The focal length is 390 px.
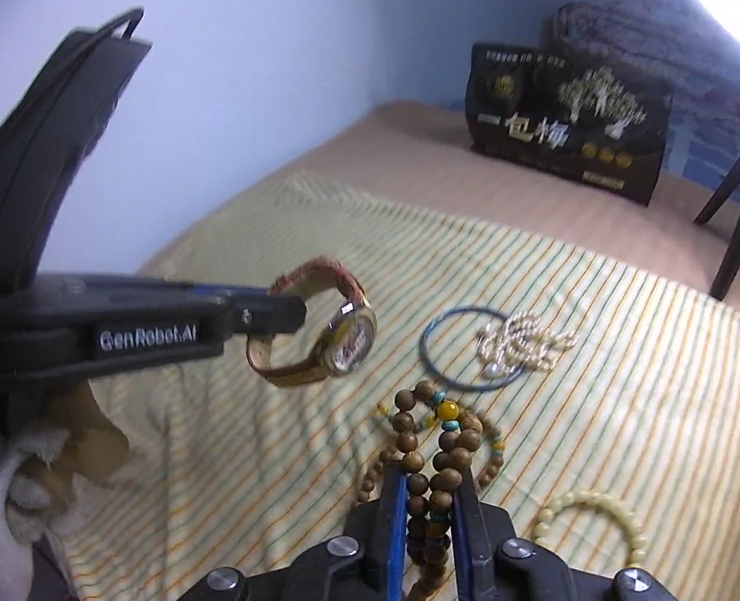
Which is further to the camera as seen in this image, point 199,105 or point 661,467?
point 199,105

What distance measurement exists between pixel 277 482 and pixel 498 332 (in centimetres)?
16.3

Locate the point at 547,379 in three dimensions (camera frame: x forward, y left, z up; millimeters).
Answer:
(207, -103, -44)

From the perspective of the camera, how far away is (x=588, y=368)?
0.675 ft

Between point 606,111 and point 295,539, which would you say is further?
point 606,111

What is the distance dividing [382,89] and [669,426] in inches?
25.40

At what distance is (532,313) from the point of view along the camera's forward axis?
9.68 inches

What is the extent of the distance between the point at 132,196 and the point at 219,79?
177 millimetres

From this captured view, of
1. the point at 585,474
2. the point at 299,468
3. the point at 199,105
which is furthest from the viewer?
the point at 199,105

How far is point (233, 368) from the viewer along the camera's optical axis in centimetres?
26.0

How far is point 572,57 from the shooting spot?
307mm

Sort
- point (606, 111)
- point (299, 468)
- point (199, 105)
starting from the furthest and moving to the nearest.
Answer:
point (199, 105) > point (606, 111) > point (299, 468)

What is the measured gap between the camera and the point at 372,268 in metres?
0.305

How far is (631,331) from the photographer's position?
21.8 cm

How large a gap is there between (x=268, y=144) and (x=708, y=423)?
1.851 feet

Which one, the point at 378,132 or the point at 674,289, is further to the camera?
the point at 378,132

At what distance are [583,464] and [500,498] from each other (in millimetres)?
49

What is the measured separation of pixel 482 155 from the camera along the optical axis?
1.431ft

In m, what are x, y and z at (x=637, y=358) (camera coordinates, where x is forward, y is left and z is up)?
(0.203, -0.168, -0.031)

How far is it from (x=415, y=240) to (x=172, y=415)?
0.233 metres

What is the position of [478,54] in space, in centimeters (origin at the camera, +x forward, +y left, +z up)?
(37.4, -11.1, 29.1)

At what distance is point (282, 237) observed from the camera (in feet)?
1.217

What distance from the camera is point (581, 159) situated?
35.5 cm
